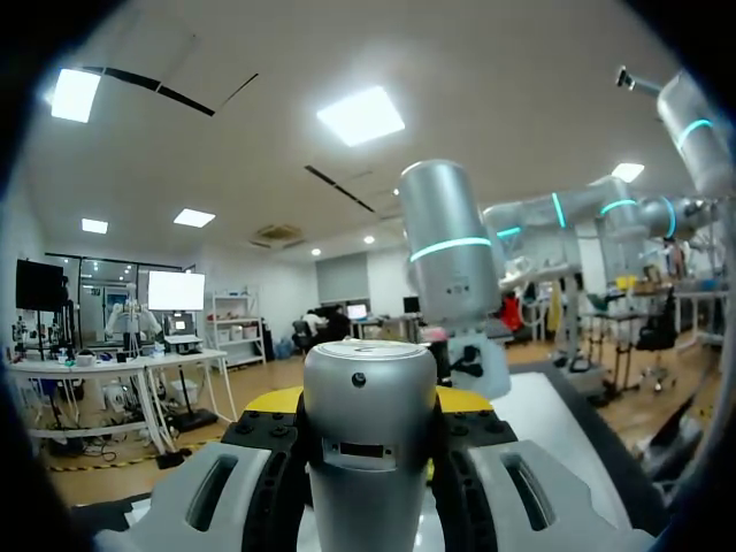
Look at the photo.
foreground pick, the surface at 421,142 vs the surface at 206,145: the surface at 206,145
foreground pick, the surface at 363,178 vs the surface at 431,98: the surface at 431,98
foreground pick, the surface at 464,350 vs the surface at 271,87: the surface at 464,350
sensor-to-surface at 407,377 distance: 0.07 m
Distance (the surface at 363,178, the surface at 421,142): 0.94 m
